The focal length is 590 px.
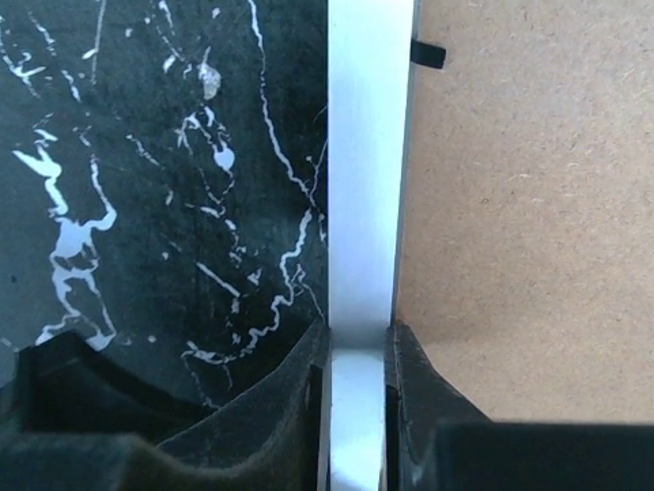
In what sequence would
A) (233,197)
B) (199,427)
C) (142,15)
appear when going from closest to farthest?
(199,427), (142,15), (233,197)

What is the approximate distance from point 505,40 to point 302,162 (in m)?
0.063

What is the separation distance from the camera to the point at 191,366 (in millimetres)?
224

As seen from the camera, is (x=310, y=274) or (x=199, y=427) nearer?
(x=199, y=427)

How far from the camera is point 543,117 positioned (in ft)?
0.490

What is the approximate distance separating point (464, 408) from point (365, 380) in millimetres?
74

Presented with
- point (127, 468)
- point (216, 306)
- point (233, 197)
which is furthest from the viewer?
point (216, 306)

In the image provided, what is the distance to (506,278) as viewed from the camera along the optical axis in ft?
0.583

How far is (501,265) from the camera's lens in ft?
0.577

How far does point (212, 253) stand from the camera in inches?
7.59

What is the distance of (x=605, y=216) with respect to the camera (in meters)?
0.161

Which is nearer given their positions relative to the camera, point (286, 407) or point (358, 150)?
point (286, 407)

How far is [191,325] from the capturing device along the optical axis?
0.696 feet

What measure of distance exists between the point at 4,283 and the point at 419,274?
144mm

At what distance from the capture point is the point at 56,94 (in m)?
0.172

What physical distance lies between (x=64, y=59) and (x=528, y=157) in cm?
12.7

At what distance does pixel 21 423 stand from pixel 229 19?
4.74 inches

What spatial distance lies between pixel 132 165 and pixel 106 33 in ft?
0.122

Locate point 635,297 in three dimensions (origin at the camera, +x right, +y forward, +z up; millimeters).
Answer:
(96, 173, -16)

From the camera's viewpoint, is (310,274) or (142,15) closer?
(142,15)

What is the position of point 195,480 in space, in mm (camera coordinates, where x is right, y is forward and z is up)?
(-10, 44, -17)

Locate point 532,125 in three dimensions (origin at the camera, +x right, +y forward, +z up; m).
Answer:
(0.054, 0.151, 0.031)

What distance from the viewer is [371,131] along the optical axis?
13.1cm
